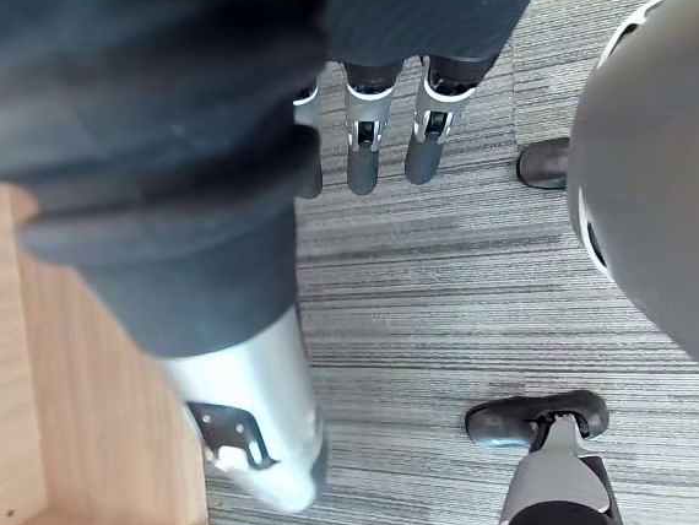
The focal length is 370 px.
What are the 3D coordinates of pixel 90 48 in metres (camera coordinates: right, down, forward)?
(-0.023, -0.019, 0.032)

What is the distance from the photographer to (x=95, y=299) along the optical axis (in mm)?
639

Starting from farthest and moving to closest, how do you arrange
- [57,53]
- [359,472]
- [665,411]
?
[359,472] > [665,411] > [57,53]

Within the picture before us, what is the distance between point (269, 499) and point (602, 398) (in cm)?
61.2

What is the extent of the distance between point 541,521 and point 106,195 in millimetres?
367

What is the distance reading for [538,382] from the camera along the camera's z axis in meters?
0.55

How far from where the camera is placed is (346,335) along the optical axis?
2.031 feet

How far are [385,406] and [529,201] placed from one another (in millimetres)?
378

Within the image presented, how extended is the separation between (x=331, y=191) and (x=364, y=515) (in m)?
0.55

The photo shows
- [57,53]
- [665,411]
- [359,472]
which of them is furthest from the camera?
[359,472]

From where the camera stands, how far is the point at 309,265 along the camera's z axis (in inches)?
24.71

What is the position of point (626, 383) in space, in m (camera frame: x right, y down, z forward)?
(0.374, 0.165, 0.528)

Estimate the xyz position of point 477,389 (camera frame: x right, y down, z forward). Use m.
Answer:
(0.192, 0.193, 0.574)

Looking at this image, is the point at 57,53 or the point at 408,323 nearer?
the point at 57,53

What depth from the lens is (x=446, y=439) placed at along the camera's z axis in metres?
0.59

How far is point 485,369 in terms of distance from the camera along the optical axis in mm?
570

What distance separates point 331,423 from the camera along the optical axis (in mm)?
635

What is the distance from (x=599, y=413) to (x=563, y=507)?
0.27 meters

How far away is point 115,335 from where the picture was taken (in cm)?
63.4

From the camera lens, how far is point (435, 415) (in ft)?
1.94

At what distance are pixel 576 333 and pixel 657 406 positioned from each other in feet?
0.46

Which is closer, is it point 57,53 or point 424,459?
point 57,53
